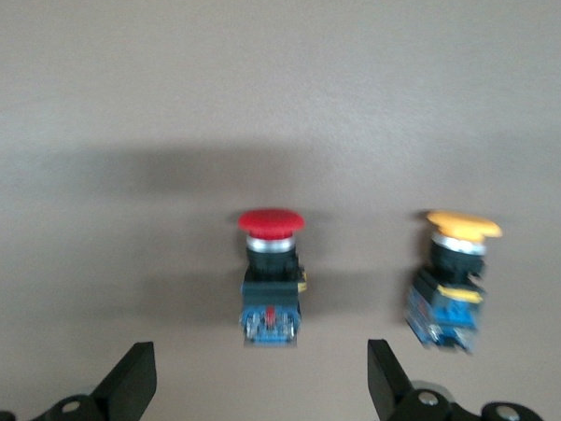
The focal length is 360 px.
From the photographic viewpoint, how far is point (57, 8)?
20.8cm

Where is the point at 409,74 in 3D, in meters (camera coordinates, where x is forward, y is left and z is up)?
(0.214, -0.077, 0.081)

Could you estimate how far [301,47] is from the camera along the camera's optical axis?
8.33 inches

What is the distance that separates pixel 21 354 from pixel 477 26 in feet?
1.179

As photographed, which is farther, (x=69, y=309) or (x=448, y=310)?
(x=69, y=309)

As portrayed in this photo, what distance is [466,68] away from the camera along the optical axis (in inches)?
8.41

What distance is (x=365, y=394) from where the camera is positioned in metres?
0.252

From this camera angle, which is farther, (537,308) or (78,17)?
(537,308)

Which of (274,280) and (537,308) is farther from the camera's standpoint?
(537,308)

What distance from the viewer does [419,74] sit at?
0.214 m

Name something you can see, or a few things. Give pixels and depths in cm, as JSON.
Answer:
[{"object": "orange-capped button", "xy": [455, 279], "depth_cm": 20.6}]

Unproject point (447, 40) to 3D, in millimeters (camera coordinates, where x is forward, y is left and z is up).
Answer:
(211, -98, 100)

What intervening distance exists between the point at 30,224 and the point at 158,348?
115 mm

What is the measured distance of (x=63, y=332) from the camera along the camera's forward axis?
0.797ft

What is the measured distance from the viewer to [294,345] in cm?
24.2

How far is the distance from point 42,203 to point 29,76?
7.6 centimetres

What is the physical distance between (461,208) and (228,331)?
173mm

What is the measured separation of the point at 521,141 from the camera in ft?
0.725
